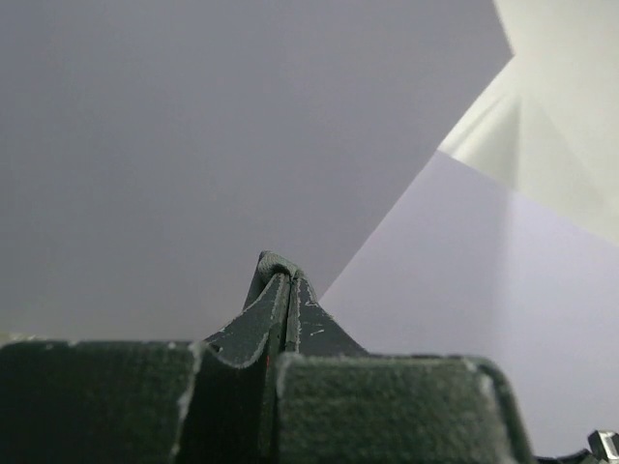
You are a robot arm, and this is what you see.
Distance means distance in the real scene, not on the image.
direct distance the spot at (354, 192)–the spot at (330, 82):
31.3 centimetres.
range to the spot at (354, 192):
102.5 centimetres.
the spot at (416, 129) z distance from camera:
101.1 centimetres.
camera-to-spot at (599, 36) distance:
95.3 centimetres.
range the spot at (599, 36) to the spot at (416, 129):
50.4 centimetres.
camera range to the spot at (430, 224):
104.6 centimetres.
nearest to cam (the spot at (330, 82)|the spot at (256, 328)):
The spot at (256, 328).
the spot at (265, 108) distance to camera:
76.8 centimetres.
